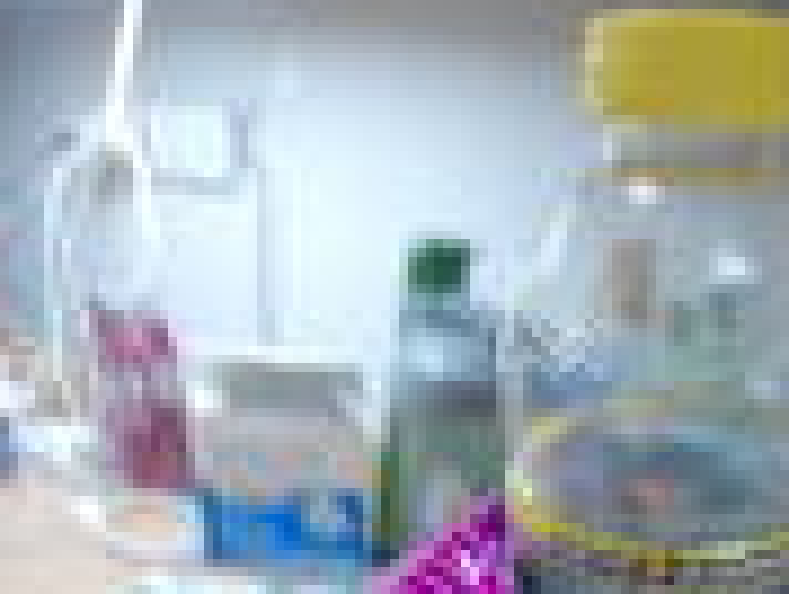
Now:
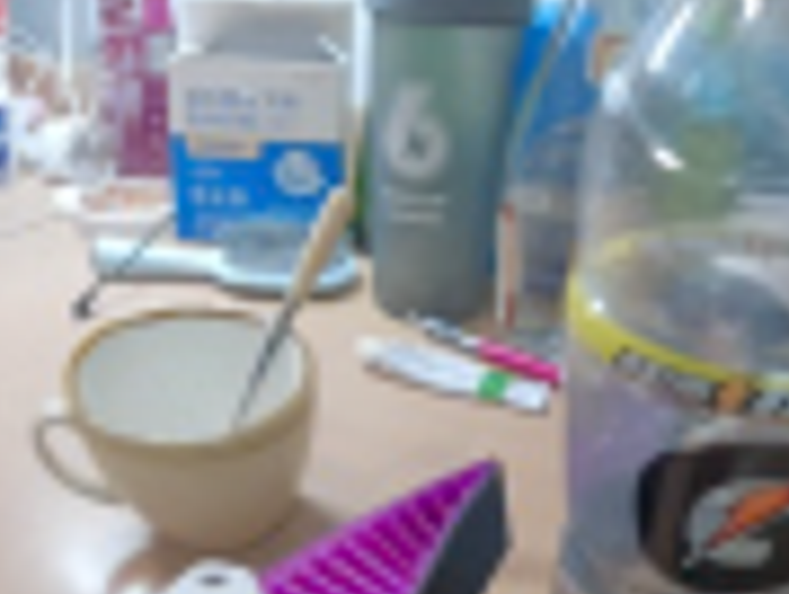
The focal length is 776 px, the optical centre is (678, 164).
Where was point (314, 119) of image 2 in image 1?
[336, 469]
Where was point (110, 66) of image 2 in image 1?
[110, 378]
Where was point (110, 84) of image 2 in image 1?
[113, 398]
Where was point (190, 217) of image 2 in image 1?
[222, 550]
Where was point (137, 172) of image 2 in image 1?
[149, 485]
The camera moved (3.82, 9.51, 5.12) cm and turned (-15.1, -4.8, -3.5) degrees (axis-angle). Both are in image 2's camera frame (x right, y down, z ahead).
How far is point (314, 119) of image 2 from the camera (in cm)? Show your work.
In image 1: (336, 469)
Lens distortion: too large to triangulate
Depth ≈ 46.8 cm
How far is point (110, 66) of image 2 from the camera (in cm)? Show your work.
In image 1: (110, 378)
Lens distortion: too large to triangulate
Depth ≈ 50.3 cm
